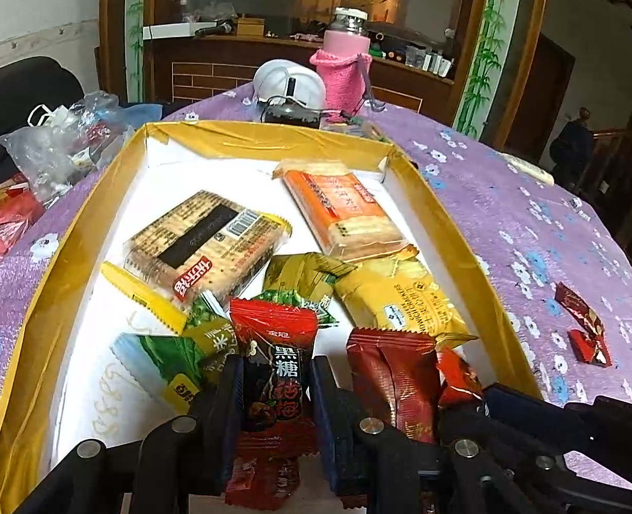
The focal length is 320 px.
More than 60 centimeters between the camera and the dark wooden cabinet at pixel [245, 54]? yes
I need to know which is nearer the camera, pixel [536, 234] or pixel [187, 288]. pixel [187, 288]
What's the distance to pixel [357, 305] from the camera position in centimetres? 16.4 centimeters
Judging from the image, how far is pixel [187, 288] from the dark wooden cabinet at pixel [245, 54] in centimetres? 115.5 centimeters
Is distance camera to pixel [199, 452] smaller than 4 centimeters? no
